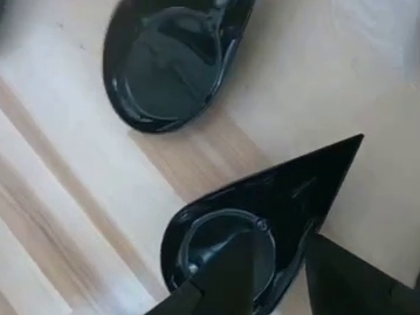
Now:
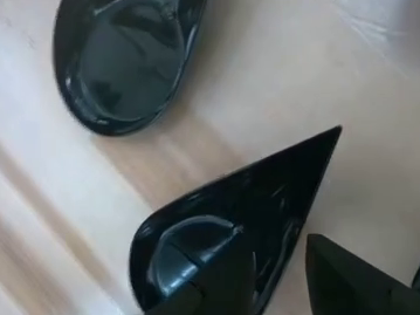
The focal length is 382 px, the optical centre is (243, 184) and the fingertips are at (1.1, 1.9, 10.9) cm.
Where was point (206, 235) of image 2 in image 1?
[231, 227]
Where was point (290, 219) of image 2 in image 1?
[311, 216]
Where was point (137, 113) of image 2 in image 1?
[175, 113]
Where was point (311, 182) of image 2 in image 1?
[333, 183]
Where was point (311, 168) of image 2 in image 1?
[333, 170]
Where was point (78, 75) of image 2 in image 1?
[124, 78]
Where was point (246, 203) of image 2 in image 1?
[270, 199]
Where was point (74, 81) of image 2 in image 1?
[120, 83]
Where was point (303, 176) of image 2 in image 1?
[325, 177]
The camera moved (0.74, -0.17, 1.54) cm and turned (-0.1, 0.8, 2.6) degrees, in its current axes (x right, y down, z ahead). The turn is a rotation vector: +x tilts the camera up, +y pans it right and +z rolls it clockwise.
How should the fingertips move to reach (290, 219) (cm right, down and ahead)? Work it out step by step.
Match in image 1: (311, 216)
Lens distortion: small
Without the rotation = (311, 216) rotated by (0.1, -0.8, -2.6) degrees = (307, 212)
Shift in x = 307 - 290 = 17 px
Pixels from centre = 307 - 243 = 64 px
Depth = (focal length · move right - pixels from centre · move ahead) / shift = (382 · 0.74 - 64 · 1.54) / 17 = (282.68 - 98.56) / 17 = 184.12 / 17 = 10.8 cm
Right of the camera = (x - centre x) · depth / focal length = (290 - 243) · 10.8 / 382 = 1.3 cm
Down from the camera = (y - centre y) · depth / focal length = (219 - 184) · 10.8 / 382 = 1.0 cm
From the fingertips = (right, down, depth) - fingertips = (1.3, 1.0, 10.8) - (1.1, 1.9, 10.9) = (0.2, -0.9, -0.1) cm
Is that point where the fingertips would close? yes
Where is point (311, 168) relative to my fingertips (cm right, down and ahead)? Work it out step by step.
Match in image 1: (333, 170)
Lens distortion: small, but the shift is too small to rely on once the turn is undone
Estimated depth ≈ 11.3 cm
Right of the camera = (x - centre x) · depth / focal length = (311 - 243) · 11.3 / 382 = 2.0 cm
Down from the camera = (y - centre y) · depth / focal length = (168 - 184) · 11.3 / 382 = -0.5 cm
From the fingertips = (right, down, depth) - fingertips = (2.0, -0.5, 11.3) - (1.1, 1.9, 10.9) = (0.9, -2.4, 0.4) cm
Is that point where the fingertips would close? no
